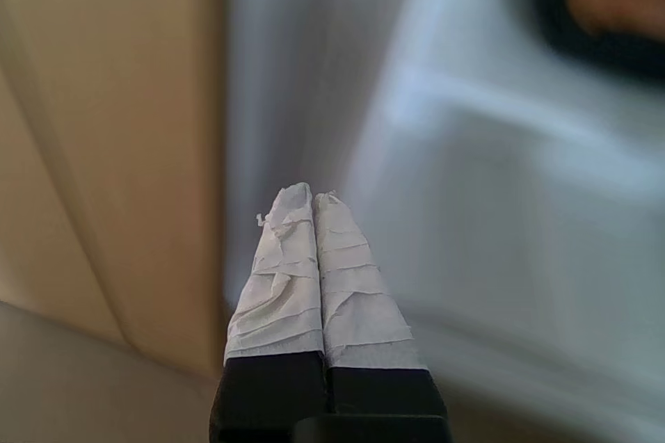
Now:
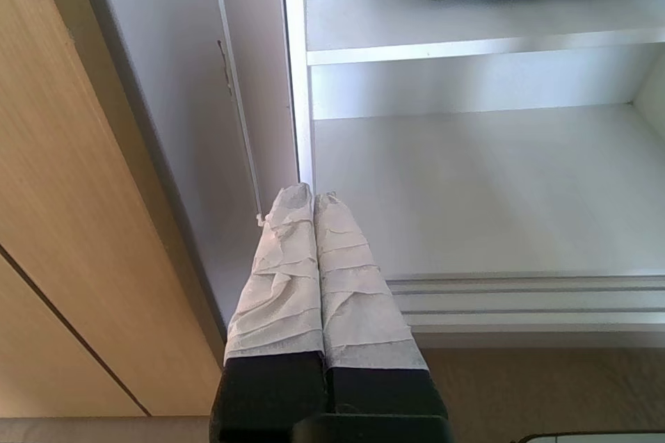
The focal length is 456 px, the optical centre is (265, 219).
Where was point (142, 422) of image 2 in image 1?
[122, 351]
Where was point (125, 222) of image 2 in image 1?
[176, 182]
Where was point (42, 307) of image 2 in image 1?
[66, 224]
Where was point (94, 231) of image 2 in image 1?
[142, 179]
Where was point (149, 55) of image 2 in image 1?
[254, 24]
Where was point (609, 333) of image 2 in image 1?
[580, 422]
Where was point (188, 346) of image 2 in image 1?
[188, 303]
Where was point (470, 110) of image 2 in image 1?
[531, 160]
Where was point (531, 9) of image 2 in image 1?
[647, 98]
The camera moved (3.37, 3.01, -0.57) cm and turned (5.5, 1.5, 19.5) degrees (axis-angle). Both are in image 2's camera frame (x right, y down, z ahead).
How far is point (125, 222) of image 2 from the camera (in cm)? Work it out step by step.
Same point in image 1: (176, 182)
Lens distortion: small
With the camera's turn undone = (176, 182) rotated by (-5.5, -1.5, -19.5) degrees = (164, 259)
Disparity in x = 164 - 125 = 39 px
Pixels from centre = 164 - 265 = -101 px
Depth = (focal length · move right - pixels from centre · move ahead) / disparity = (456 · 3.37 - (-101) · (-0.57)) / 39 = (1536.72 - 57.57) / 39 = 1479.15 / 39 = 37.9 cm
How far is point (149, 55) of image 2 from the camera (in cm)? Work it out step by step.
Same point in image 1: (254, 24)
Lens distortion: small
With the camera's turn undone = (254, 24) rotated by (-5.5, -1.5, -19.5) degrees = (188, 89)
Disparity in x = 188 - 149 = 39 px
Pixels from centre = 188 - 265 = -77 px
Depth = (focal length · move right - pixels from centre · move ahead) / disparity = (456 · 3.37 - (-77) · (-0.57)) / 39 = (1536.72 - 43.89) / 39 = 1492.83 / 39 = 38.3 cm
